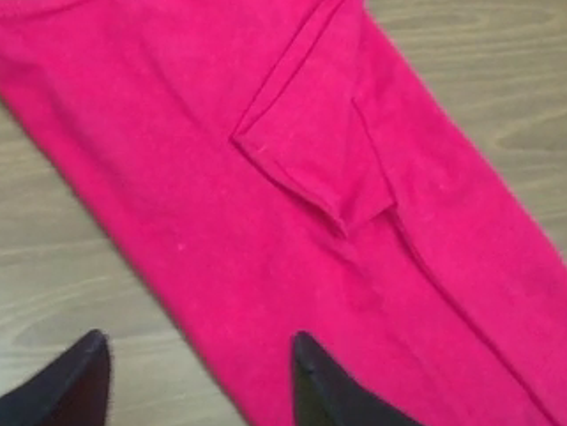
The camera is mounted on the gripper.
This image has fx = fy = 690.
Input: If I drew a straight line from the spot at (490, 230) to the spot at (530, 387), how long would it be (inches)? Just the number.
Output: 4.2
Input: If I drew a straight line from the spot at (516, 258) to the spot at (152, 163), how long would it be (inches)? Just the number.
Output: 10.0
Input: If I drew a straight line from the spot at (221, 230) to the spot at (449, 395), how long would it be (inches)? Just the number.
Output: 7.0
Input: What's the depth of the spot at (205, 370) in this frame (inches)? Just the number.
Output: 15.4
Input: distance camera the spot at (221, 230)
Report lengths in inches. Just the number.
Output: 16.2
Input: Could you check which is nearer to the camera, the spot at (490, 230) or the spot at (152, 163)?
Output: spot at (152, 163)
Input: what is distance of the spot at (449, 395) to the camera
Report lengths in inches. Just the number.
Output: 17.2
